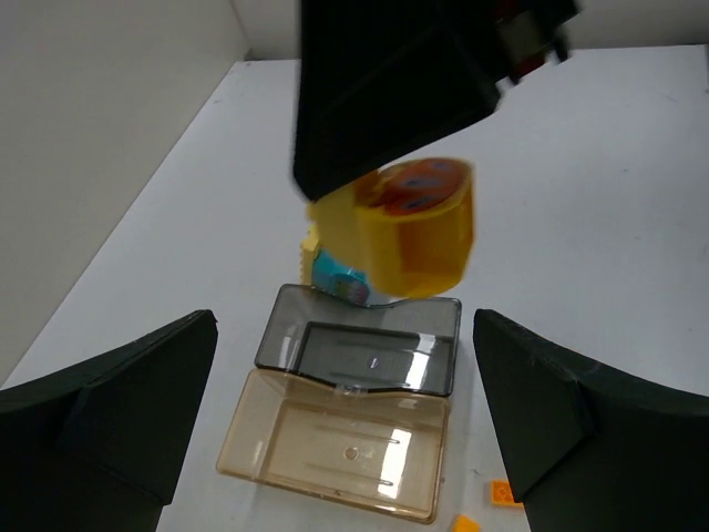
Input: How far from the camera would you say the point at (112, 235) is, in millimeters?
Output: 575 mm.
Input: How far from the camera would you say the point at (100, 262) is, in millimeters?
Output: 551 mm.
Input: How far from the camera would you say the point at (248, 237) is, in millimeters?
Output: 520 mm.
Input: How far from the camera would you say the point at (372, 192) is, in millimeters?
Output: 154 mm.
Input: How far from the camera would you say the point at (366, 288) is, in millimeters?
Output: 395 mm.
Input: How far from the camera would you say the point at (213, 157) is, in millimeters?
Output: 623 mm.
